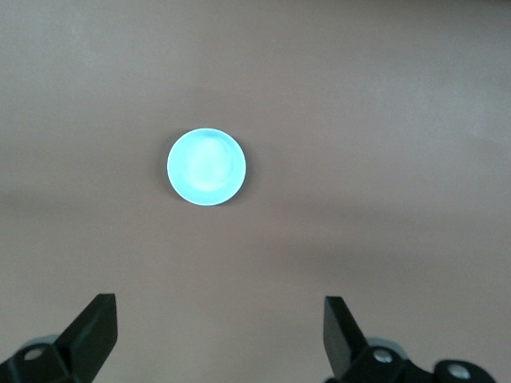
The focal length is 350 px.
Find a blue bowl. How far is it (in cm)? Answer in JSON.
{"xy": [206, 165], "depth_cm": 57.1}
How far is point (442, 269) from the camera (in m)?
0.64
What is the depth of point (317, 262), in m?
0.62
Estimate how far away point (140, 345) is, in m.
0.63
